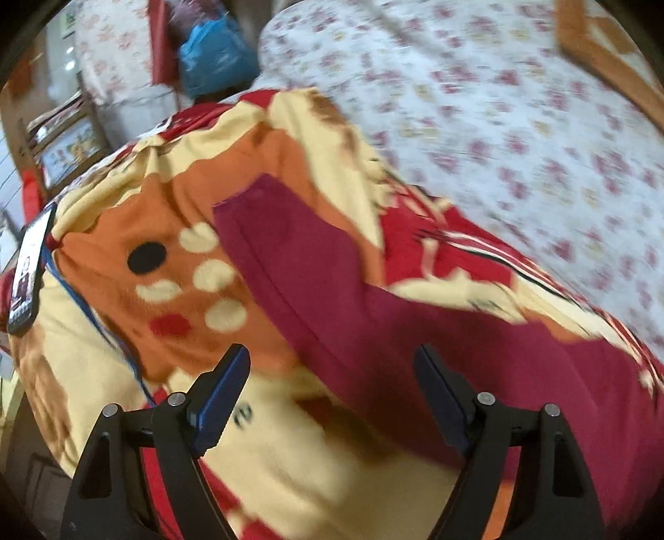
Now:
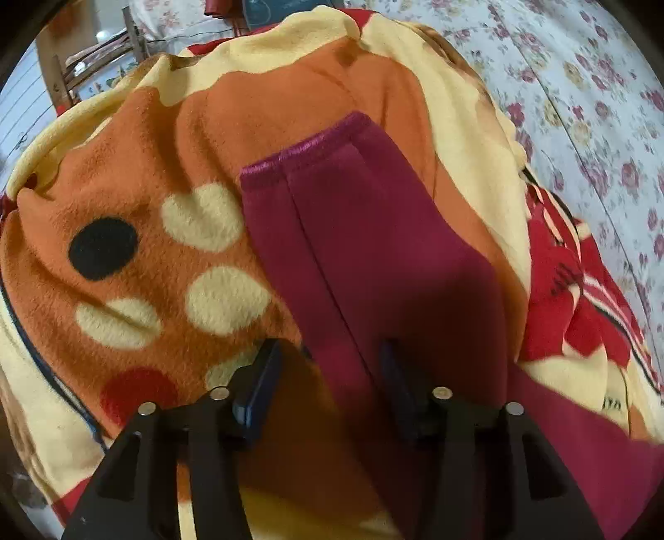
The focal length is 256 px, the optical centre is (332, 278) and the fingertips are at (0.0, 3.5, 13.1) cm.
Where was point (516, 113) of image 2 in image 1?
[380, 138]
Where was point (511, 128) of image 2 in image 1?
[370, 152]
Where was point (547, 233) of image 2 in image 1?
[407, 212]
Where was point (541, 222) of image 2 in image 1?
[402, 207]
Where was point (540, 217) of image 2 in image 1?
[401, 204]
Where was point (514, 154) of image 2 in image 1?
[366, 171]
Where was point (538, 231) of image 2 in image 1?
[396, 213]
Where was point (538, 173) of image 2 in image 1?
[402, 175]
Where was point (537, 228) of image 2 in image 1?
[398, 211]
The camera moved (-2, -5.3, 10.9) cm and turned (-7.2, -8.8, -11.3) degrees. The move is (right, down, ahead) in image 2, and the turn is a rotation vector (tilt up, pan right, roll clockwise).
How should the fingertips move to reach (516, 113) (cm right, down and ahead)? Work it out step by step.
In image 1: (380, 138)
Lens distortion: too large to triangulate
Estimated depth ≈ 15.3 cm
Right of the camera ≈ 17.2 cm
Down from the camera ≈ -15.4 cm
From the fingertips = (right, down, depth) - fingertips = (17.2, -15.4, 15.3) - (0.0, 3.5, 13.1) = (17.2, -18.9, 2.2) cm
If I closed now, would that point be between the fingertips? no
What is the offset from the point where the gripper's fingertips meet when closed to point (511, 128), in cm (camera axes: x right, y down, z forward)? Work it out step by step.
In image 1: (370, 152)
Lens distortion: too large to triangulate
Estimated depth ≈ 14.0 cm
Right of the camera ≈ 14.3 cm
Down from the camera ≈ -11.9 cm
From the fingertips = (right, down, depth) - fingertips = (14.3, -11.9, 14.0) - (0.0, 3.5, 13.1) = (14.3, -15.4, 0.9) cm
If I closed now, would that point be between the fingertips? no
